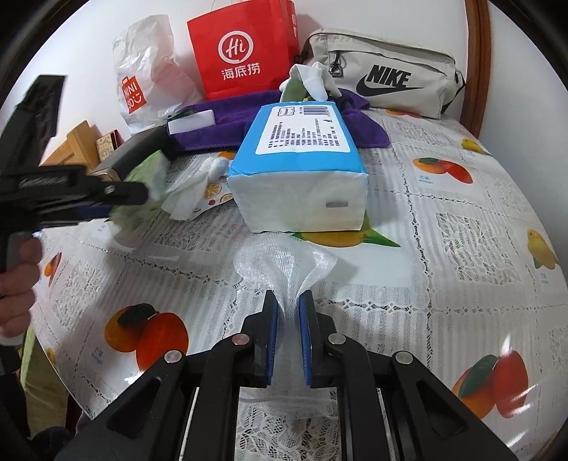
Question: Which of these two is further from the camera: the fruit-print tablecloth near (462, 231), the blue tissue pack near (302, 167)?
Answer: The fruit-print tablecloth.

Question: Which of these two is further from the camera: the spot at pixel (342, 178), the spot at pixel (232, 247)?
Answer: The spot at pixel (232, 247).

Question: Which of these two is further from the camera: the spot at pixel (418, 112), the spot at pixel (208, 342)?
Answer: The spot at pixel (418, 112).

Question: Which of these two is further from the camera: the spot at pixel (362, 150), the spot at pixel (131, 351)?
Answer: The spot at pixel (362, 150).

Question: distance the blue tissue pack near (302, 167) and the fruit-print tablecloth near (462, 231)
Answer: 15.2 cm.

Question: How far away from the viewer does the spot at pixel (121, 140) sit?
Answer: 66.5 cm.

